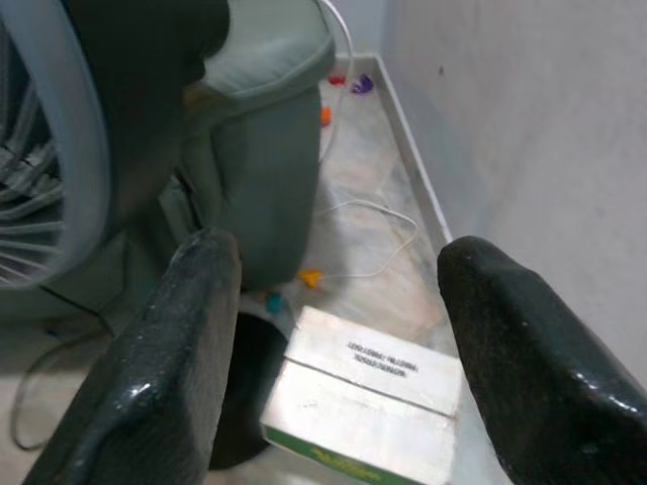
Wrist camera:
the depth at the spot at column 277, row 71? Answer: Approximately 19.0 inches
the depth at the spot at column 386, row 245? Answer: Approximately 38.6 inches
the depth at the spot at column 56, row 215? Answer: Approximately 7.6 inches
